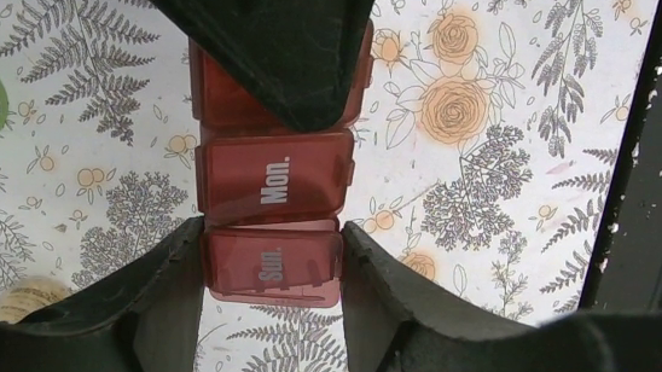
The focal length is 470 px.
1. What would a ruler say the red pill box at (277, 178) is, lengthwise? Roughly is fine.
~40 mm
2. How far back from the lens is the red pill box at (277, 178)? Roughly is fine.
~121 mm
